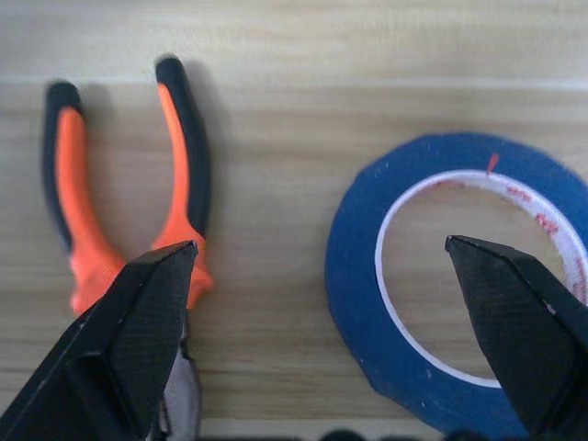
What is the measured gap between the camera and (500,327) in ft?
0.257

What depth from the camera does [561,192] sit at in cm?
15.1

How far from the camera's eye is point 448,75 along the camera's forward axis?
17.7 cm

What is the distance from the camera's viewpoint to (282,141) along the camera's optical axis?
160 mm

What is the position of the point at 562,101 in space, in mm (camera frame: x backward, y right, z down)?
(-176, 134, -59)

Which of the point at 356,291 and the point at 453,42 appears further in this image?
the point at 453,42

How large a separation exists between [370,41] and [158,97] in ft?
0.351

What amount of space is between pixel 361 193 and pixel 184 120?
0.254 ft

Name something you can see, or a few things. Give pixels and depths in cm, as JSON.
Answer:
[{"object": "tape", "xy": [412, 304], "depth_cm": 14.0}]

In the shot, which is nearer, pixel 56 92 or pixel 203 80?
pixel 56 92

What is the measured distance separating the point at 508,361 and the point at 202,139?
0.124 m

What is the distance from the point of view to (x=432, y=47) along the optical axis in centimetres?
18.2

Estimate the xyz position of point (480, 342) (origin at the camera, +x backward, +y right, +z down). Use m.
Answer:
(-0.087, 0.046, 0.029)

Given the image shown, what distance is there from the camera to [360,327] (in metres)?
0.130

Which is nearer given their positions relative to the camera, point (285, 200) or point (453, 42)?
point (285, 200)

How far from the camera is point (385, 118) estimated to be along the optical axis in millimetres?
167

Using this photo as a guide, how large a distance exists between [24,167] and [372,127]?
0.151 meters

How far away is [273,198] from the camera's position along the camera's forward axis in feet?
0.496
